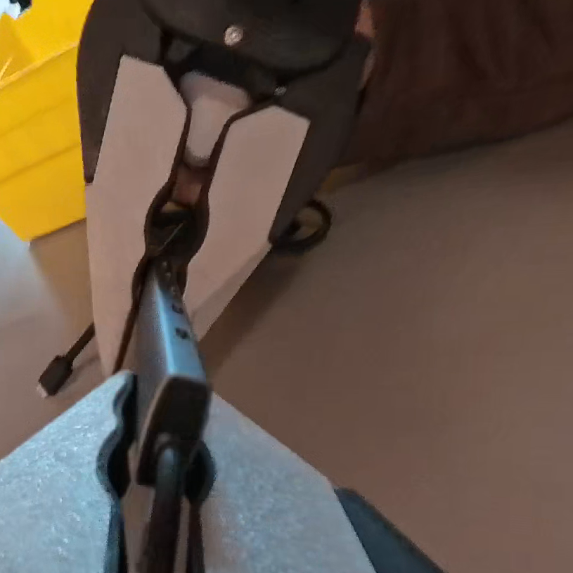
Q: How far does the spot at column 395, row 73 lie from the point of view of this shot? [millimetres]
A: ~300mm.
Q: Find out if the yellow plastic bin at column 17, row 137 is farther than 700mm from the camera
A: No.
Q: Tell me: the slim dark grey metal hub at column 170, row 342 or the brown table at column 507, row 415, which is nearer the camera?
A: The slim dark grey metal hub.
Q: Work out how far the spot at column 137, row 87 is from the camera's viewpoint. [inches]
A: ~8in.
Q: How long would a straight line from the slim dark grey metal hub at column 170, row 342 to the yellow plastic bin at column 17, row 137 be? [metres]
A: ~0.31m.
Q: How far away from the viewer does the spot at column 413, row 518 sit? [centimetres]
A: ~18cm.
